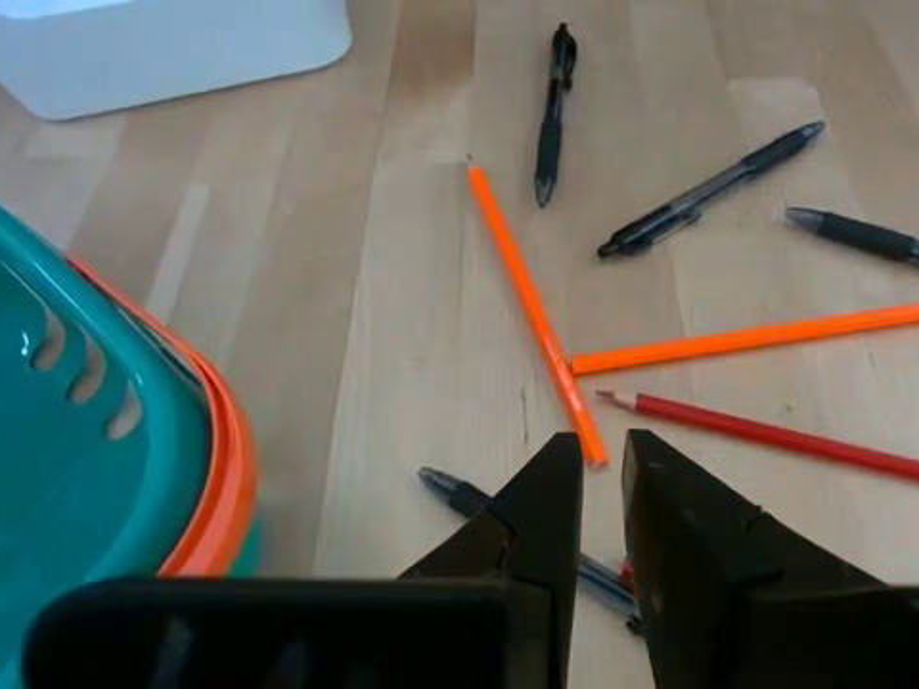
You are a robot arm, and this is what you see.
Operator: Turning the picture 90 degrees clockwise into portrait, which half would hold the red pencil at <906, 467>, the top or bottom?
Robot: bottom
Operator: Relative to the pen at <680, 211>, does the gripper go toward or away from it when sliding slightly left in the camera's view?
Robot: away from
Operator: Would the pen at <680, 211> have to shift left in the image to move horizontally toward the red pencil at <906, 467>?
Robot: no
